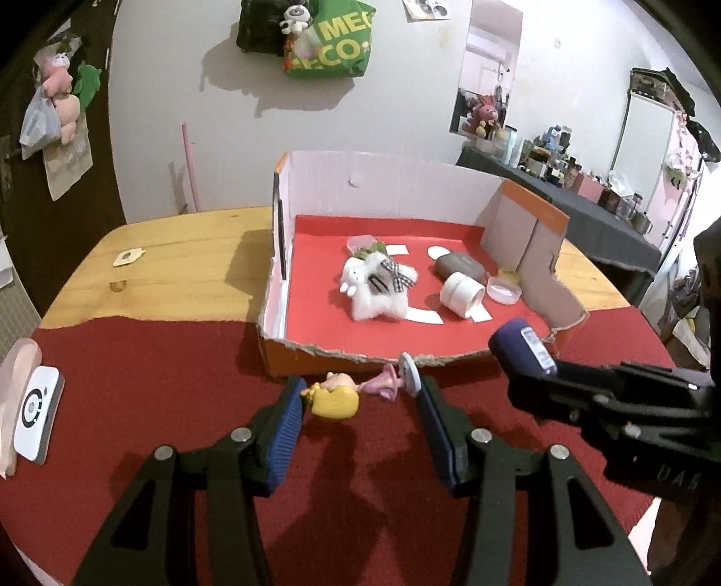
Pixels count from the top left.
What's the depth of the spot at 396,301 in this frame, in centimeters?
The depth is 22.6 centimeters.
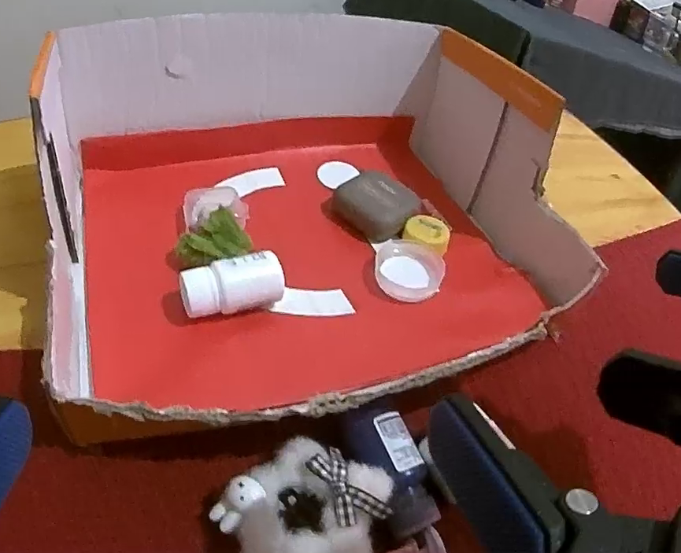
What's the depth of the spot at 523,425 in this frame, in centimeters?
The depth is 23.2 centimeters.
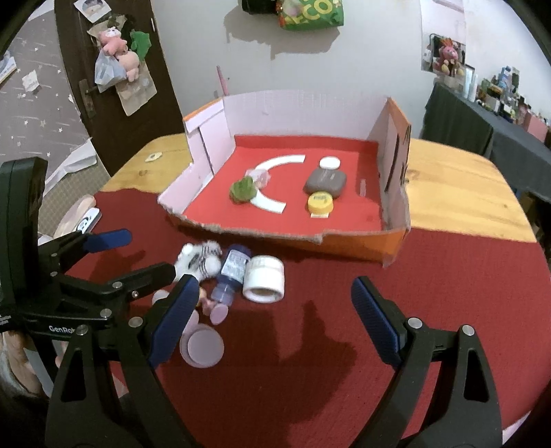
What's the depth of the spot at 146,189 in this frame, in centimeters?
The depth is 36.9 centimeters.
